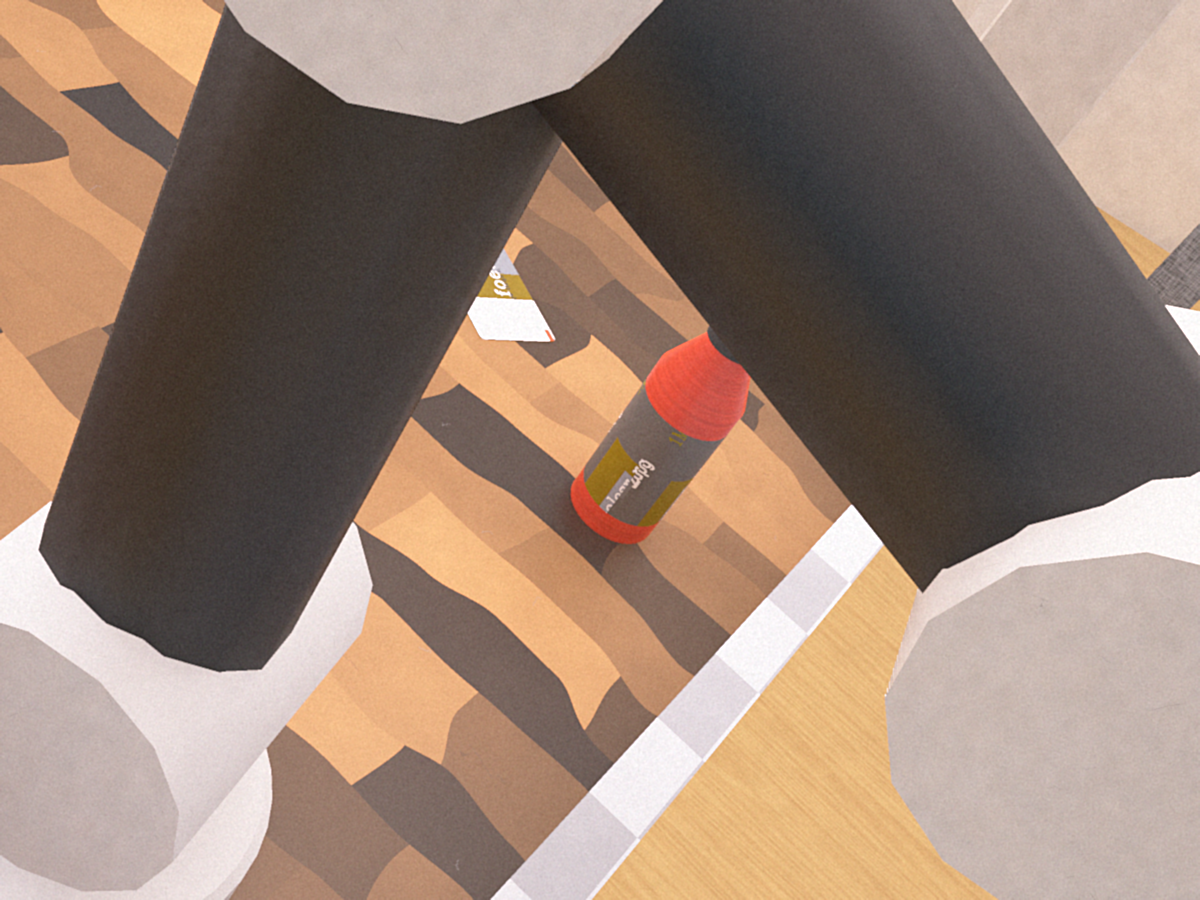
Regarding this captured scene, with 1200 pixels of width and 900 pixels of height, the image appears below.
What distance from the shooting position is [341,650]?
0.48 m

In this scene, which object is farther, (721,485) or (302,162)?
(721,485)

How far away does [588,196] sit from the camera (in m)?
1.00

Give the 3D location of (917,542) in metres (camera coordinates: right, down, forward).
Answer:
(0.067, 0.019, 0.302)

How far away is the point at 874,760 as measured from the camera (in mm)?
1982

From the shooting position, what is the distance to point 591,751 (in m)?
0.66

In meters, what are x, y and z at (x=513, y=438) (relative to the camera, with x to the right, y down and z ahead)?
(-0.047, -0.006, 0.781)

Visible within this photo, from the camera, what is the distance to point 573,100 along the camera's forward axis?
0.27 meters

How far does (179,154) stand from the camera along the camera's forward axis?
0.32m

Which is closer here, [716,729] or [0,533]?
[716,729]

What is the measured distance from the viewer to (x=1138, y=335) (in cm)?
28.5

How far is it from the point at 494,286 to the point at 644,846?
3.289 ft

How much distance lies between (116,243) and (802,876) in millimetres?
1316

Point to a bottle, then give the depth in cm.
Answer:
[661,439], 71.7 cm

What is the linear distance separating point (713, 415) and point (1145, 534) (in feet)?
1.45

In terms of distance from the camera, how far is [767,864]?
1.76 meters

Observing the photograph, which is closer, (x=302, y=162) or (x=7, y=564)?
(x=302, y=162)

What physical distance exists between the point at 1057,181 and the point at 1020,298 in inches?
1.09
